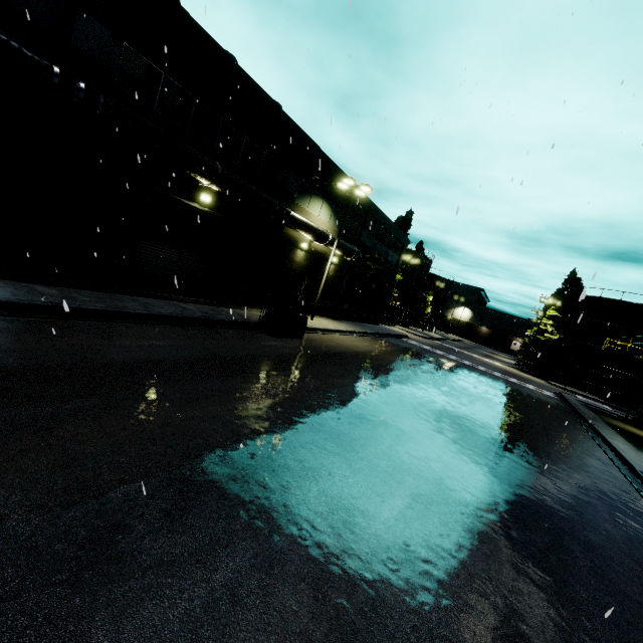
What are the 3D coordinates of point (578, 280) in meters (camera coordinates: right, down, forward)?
(32.76, -5.19, 41.03)

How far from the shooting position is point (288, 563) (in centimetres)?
366

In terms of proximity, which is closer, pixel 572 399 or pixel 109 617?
pixel 109 617

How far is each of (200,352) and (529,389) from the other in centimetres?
2804

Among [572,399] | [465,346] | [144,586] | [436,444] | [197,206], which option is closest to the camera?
[144,586]

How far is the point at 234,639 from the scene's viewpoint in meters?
2.77

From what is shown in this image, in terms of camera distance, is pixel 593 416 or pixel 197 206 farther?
pixel 593 416

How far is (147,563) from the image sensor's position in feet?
10.4

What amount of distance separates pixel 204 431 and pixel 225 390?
198 cm

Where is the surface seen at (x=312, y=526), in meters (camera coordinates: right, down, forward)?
(-0.11, 2.75, 4.31)

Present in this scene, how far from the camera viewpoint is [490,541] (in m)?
5.25

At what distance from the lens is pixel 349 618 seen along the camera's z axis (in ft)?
10.7

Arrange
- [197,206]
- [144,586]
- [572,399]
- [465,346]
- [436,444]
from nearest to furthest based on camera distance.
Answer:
[144,586]
[436,444]
[197,206]
[572,399]
[465,346]

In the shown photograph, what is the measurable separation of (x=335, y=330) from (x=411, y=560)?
18.4 m

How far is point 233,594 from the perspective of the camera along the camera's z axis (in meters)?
3.13

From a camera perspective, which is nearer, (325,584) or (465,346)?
(325,584)

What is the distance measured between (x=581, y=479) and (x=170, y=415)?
11.4 m

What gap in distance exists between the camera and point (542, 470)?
9.16 meters

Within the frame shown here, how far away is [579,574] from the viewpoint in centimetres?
514

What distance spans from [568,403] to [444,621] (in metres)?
28.5

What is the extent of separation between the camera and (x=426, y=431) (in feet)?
30.4

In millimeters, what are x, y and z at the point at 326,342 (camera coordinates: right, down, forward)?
(255, 1160, 18109)

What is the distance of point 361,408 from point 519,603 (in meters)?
5.53
